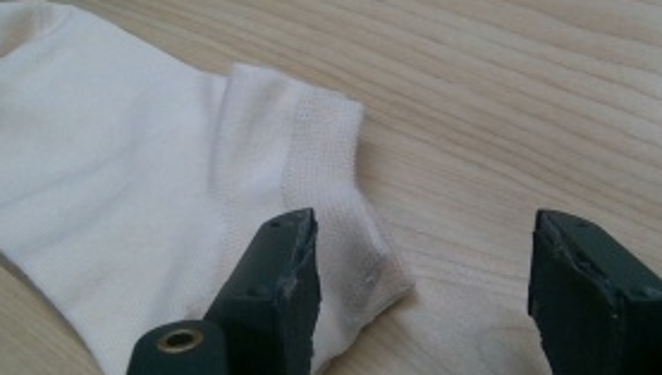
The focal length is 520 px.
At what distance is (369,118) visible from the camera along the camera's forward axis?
0.163 m

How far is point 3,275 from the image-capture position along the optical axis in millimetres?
158

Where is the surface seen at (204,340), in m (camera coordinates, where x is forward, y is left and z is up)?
(0.065, 0.016, -0.019)

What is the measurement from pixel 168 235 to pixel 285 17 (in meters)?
0.100

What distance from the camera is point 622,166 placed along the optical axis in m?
0.134

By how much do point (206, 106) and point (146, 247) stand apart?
0.176 feet

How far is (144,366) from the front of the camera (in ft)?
0.203

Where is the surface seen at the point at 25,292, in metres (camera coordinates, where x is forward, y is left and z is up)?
(0.153, 0.085, -0.030)

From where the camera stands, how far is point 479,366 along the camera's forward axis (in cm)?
11.3

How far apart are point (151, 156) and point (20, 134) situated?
0.052 m

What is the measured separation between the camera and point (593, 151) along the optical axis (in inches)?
5.47

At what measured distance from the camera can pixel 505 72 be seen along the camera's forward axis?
16.2cm

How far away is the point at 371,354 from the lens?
120mm

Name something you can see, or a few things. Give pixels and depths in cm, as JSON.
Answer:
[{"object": "sock", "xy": [118, 187], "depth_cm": 15.7}]

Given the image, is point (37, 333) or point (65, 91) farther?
point (65, 91)

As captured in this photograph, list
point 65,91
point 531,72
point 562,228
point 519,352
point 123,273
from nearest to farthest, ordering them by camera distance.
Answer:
point 562,228 → point 519,352 → point 123,273 → point 531,72 → point 65,91

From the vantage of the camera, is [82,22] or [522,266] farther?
[82,22]

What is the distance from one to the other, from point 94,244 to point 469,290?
9.9 cm
